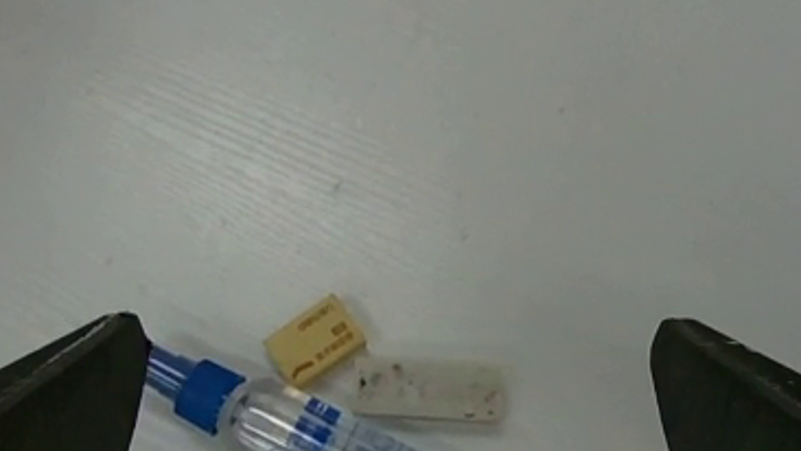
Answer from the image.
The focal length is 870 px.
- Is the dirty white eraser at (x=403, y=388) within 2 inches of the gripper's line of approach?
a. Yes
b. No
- b
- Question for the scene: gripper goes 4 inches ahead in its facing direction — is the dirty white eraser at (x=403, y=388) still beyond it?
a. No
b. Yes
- a
